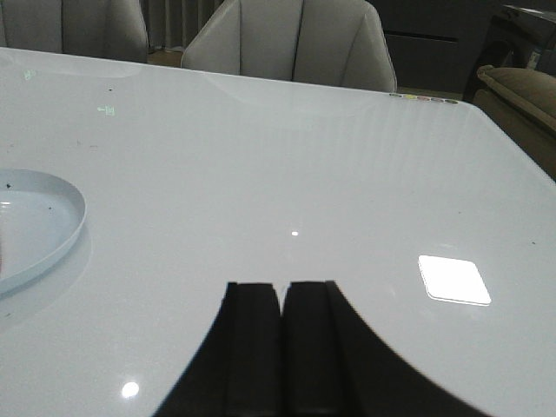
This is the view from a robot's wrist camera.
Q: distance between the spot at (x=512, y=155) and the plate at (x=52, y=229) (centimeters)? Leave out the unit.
62.9
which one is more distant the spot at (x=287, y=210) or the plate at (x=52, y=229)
spot at (x=287, y=210)
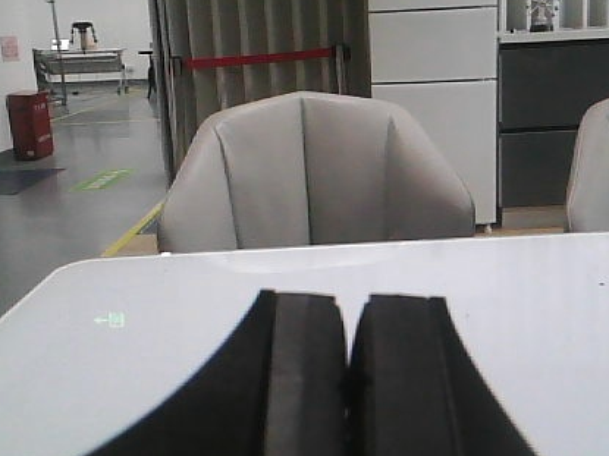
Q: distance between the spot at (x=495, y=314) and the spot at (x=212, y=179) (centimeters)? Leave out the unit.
58.1
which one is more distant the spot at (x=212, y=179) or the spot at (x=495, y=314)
spot at (x=212, y=179)
